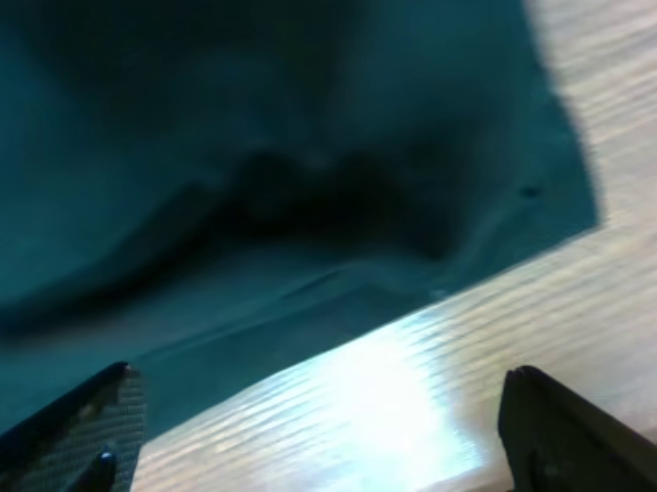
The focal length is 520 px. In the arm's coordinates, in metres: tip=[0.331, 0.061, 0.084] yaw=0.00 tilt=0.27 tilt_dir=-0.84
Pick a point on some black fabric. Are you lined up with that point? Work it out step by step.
Black fabric: pixel (203, 141)
Going straight down, the gripper lands at: (272, 149)
Gap right in the picture ≈ -0.021 m
Gap up in the picture ≈ 0.004 m
Picture right, in the arm's axes = (cos(yaw), sin(yaw)) = (cos(0.00), sin(0.00)) = (1.000, 0.000)
Picture up, in the arm's axes = (-sin(yaw), cos(yaw)) = (0.000, 1.000)
Move = gap right × picture right + gap up × picture up = -0.021 × (1.000, 0.000) + 0.004 × (0.000, 1.000) = (-0.021, 0.004) m
Target = tip + move = (0.331, 0.061) + (-0.021, 0.004) = (0.310, 0.065) m
Distance to move = √((-0.021)² + 0.004²) = 0.021 m
Lined up (within 0.02 m)? 0.021 ≥ 0.02, so no
